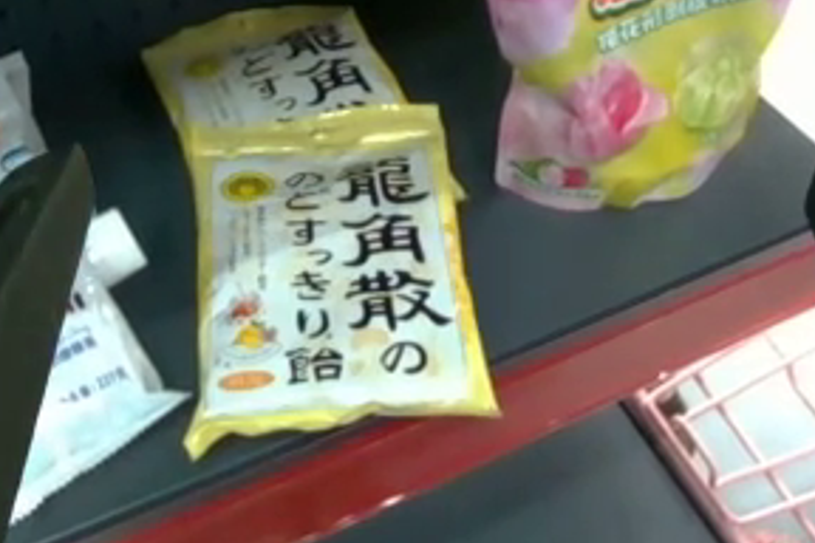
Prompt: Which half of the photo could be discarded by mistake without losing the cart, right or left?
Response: left

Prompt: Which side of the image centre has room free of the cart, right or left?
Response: left

